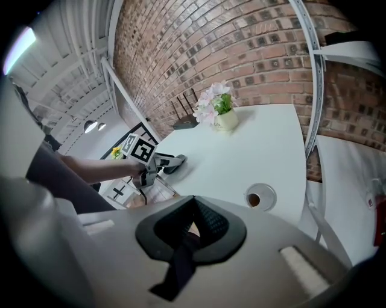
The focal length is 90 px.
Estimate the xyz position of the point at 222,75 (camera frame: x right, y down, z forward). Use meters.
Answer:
(0.160, -0.455, 0.445)

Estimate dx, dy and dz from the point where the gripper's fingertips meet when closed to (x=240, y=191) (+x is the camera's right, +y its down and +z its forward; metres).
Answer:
(0.109, 0.039, 0.076)

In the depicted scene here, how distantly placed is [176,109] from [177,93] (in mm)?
212

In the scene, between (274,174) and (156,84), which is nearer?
(274,174)

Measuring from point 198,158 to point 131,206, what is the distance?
1959 mm

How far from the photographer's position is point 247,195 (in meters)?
0.17

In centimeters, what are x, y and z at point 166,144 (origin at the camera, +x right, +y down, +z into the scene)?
(-19.7, -4.6, 60.6)

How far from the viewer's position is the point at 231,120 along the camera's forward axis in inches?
14.15

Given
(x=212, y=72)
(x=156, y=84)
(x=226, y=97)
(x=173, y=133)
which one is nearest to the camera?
(x=226, y=97)

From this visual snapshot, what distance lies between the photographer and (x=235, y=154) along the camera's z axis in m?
0.27

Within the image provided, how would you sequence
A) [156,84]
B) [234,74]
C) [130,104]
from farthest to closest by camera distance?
[130,104] → [156,84] → [234,74]

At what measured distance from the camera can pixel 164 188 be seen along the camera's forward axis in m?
1.12

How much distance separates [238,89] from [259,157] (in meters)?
0.46

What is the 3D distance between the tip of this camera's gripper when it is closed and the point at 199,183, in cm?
15.4

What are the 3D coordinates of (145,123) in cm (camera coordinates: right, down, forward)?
(-97.8, -52.2, 161.8)

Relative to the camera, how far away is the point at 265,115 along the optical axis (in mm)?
338

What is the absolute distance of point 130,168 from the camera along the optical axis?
225 mm

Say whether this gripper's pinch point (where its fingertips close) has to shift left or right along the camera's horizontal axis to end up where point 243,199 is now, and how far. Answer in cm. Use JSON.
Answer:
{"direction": "right", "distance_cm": 10.9}

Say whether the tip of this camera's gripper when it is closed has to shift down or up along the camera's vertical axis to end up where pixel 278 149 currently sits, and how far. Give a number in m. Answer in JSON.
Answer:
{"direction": "up", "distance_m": 0.058}

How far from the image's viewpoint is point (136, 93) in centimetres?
129.3

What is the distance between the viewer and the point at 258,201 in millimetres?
147

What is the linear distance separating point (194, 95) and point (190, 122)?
182 millimetres

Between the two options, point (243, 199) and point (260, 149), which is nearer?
point (243, 199)

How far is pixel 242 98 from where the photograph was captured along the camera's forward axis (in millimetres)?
476

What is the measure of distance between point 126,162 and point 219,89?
39.3 cm

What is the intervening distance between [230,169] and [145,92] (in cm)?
150.1
